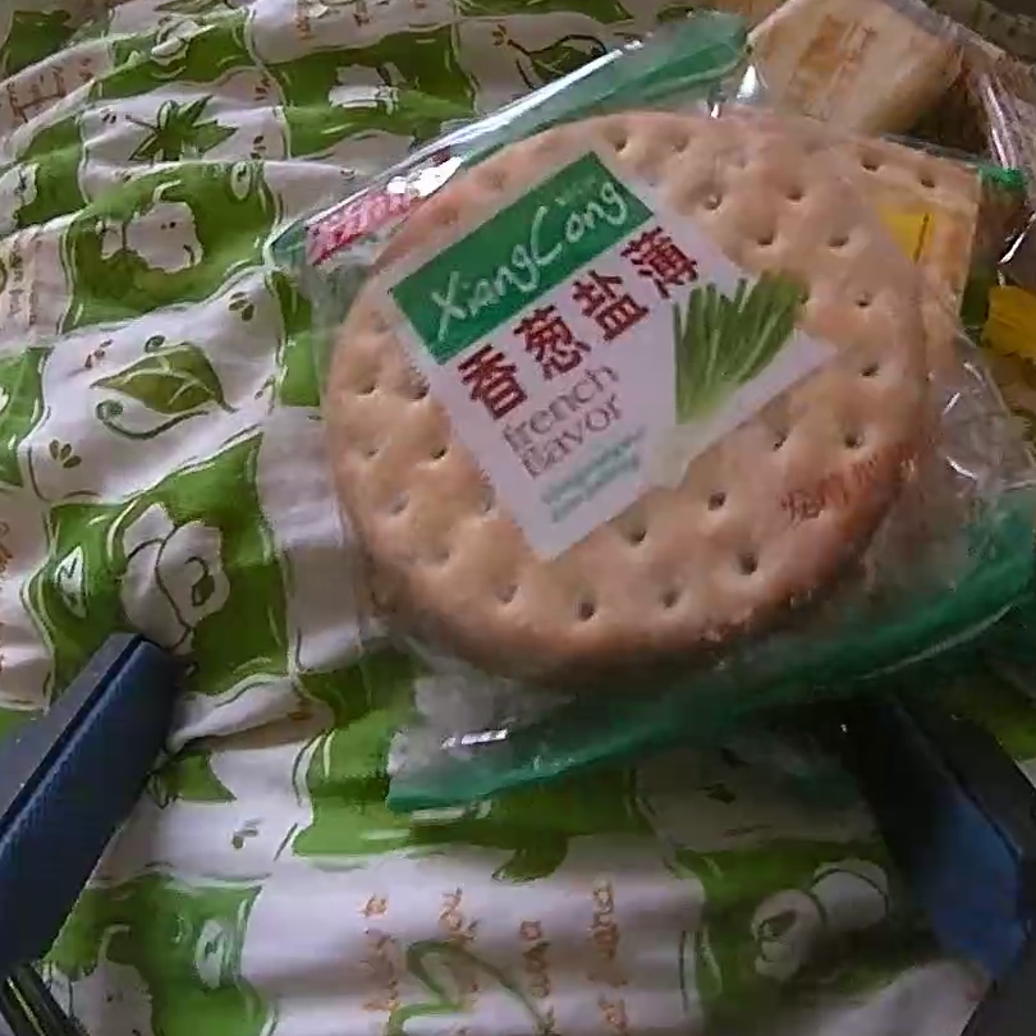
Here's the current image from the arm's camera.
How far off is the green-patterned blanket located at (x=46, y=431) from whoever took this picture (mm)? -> Approx. 118mm.
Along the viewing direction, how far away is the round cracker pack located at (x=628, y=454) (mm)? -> Approx. 82mm.
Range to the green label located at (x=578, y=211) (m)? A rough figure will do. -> Approx. 0.10m.
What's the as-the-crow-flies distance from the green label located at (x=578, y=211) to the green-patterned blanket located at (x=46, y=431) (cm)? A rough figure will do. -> Approx. 9cm.
